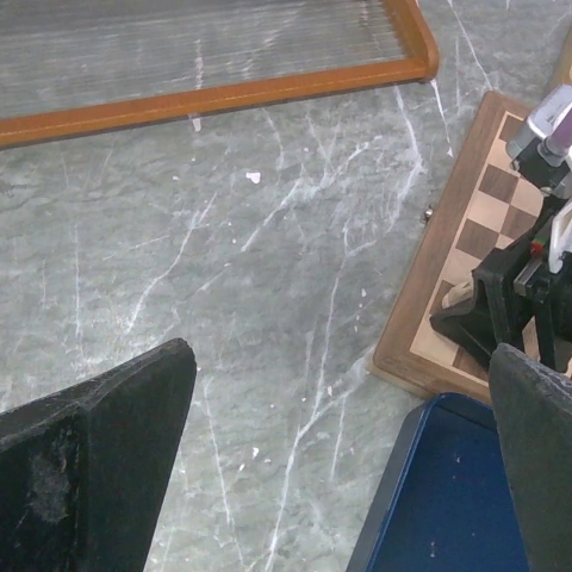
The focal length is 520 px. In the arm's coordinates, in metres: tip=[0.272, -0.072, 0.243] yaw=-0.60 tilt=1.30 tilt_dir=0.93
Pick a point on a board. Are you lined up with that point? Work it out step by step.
Board: pixel (458, 232)
Spot straight below the gripper: (295, 443)
Error right in the picture ≈ 0.120 m
Error up in the picture ≈ 0.167 m
Picture right, in the arm's axes = (cos(yaw), sin(yaw)) = (cos(-0.60), sin(-0.60)) = (0.825, -0.565)
Picture up, in the arm's axes = (-sin(yaw), cos(yaw)) = (0.565, 0.825)
Move = error right · picture right + error up · picture up = 0.120 · (0.825, -0.565) + 0.167 · (0.565, 0.825) = (0.193, 0.070) m
Target = tip + move = (0.272, -0.072) + (0.193, 0.070) = (0.465, -0.002) m
Distance to move = √(0.193² + 0.070²) = 0.205 m
Lined up (within 0.02 m)? 0.205 ≥ 0.02, so no
